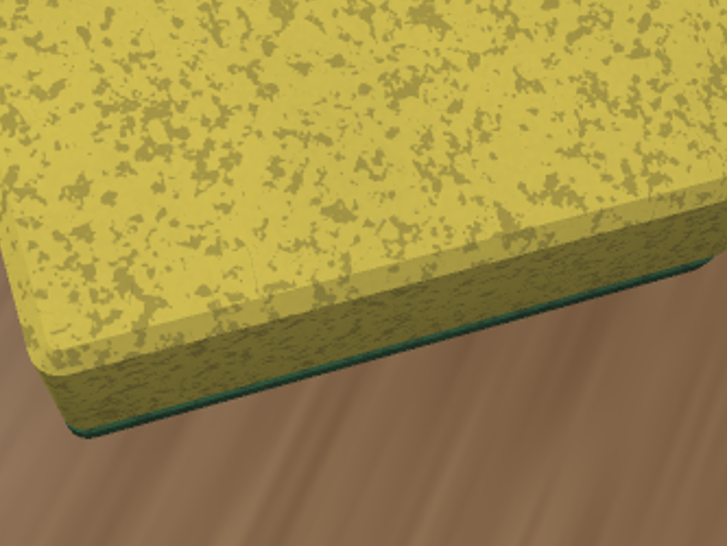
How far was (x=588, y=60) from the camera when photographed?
122 millimetres

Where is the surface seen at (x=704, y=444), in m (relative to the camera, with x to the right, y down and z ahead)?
(0.047, 0.023, 0.153)

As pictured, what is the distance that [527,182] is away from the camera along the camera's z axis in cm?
11.6

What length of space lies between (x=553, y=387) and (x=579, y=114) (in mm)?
46

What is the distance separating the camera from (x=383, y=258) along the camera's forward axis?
0.111m

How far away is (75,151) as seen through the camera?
0.109 metres

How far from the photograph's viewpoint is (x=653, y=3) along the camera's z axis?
0.125m

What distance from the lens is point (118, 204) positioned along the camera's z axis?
0.356 ft

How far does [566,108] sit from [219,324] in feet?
0.142

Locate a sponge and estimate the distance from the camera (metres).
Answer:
(352,84), 0.116 metres

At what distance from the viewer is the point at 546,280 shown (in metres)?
0.133

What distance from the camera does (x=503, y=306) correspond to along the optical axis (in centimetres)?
14.0

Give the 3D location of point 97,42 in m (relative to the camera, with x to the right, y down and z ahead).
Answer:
(-0.026, -0.023, 0.113)
